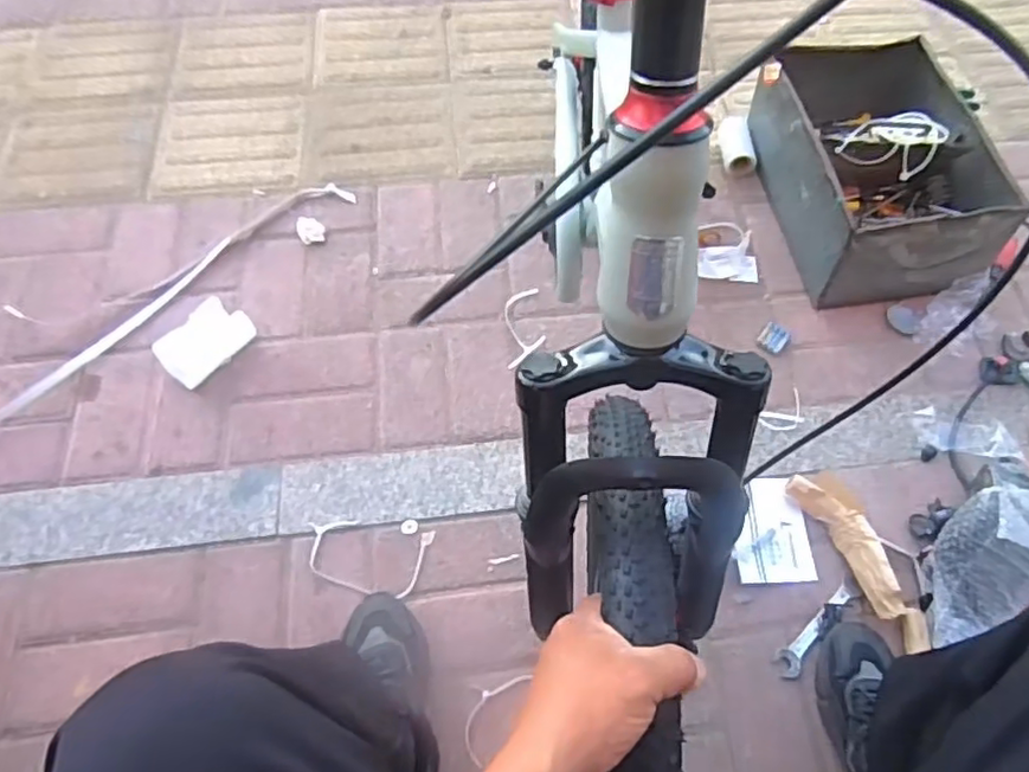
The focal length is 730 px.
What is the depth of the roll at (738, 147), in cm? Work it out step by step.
Edge pixels: (728, 115), (741, 172)
Real span: about 10.1 cm
Span in the image = sqrt((741 - 728)^2 + (172 - 115)^2) = 58 px
Distance from the camera = focal length * real span / span in the image = 730 * 10.1 / 58 = 127.1 cm
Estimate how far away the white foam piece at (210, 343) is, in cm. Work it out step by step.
Edge pixels: (167, 374), (242, 310)
Real span: about 13.8 cm
Span in the image = sqrt((242 - 167)^2 + (374 - 310)^2) = 99 px
Distance from the camera = focal length * real span / span in the image = 730 * 13.8 / 99 = 101.8 cm
